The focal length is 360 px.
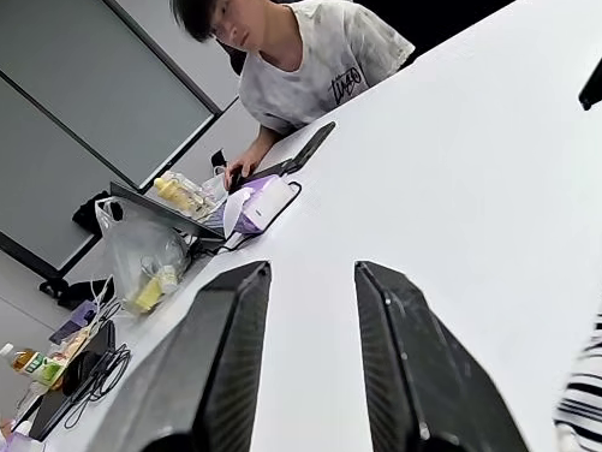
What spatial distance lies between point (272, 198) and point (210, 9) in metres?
0.511

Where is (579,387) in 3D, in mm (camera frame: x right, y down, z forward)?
(117, 68, 141)

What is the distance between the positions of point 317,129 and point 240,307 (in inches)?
36.16

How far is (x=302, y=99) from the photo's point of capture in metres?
1.021

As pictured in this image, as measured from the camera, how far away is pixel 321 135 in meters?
0.869

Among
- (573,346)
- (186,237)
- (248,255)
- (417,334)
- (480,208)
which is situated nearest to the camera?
(417,334)

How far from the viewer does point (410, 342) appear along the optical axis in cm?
6.1

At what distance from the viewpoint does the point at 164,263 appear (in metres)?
0.814

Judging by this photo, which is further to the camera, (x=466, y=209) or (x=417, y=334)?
(x=466, y=209)

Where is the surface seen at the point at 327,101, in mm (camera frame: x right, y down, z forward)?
(73, -332, 1005)

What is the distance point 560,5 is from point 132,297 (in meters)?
0.856

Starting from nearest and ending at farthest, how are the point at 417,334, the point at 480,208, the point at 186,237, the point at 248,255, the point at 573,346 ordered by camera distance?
the point at 417,334 → the point at 573,346 → the point at 480,208 → the point at 248,255 → the point at 186,237

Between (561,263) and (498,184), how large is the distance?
100 mm

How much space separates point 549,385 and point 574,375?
0.036 ft

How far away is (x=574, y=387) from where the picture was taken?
5.60 inches

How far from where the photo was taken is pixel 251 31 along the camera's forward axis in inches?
35.67

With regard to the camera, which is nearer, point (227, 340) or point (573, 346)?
point (227, 340)

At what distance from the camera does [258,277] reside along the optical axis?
8.8 centimetres

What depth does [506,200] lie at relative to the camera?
10.02 inches

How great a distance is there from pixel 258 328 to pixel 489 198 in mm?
242

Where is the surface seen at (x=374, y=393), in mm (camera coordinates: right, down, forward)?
(14, 33, 68)

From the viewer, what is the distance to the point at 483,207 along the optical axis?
267 millimetres

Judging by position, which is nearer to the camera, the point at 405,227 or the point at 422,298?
the point at 422,298
